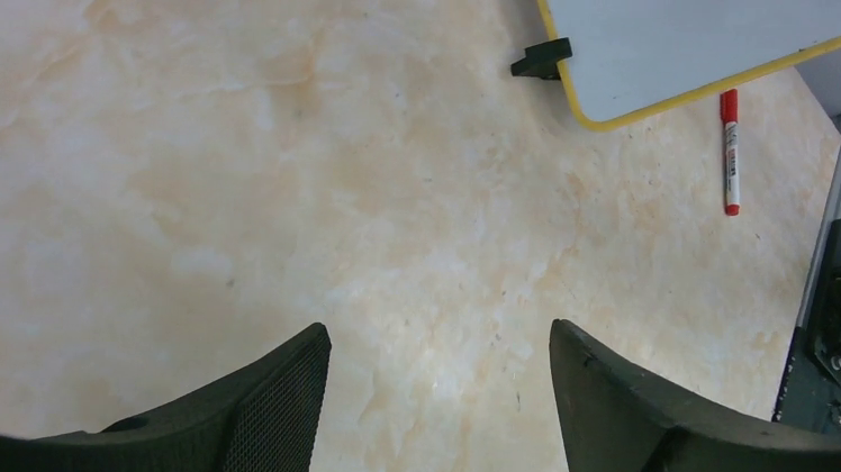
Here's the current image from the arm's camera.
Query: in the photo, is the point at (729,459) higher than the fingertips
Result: No
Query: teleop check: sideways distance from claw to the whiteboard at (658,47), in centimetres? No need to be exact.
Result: Right: 15 centimetres
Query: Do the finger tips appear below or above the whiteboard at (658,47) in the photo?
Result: Below
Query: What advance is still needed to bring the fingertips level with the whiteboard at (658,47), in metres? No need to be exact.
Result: 0.24 metres
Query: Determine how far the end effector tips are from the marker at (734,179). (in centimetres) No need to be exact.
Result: 43 centimetres
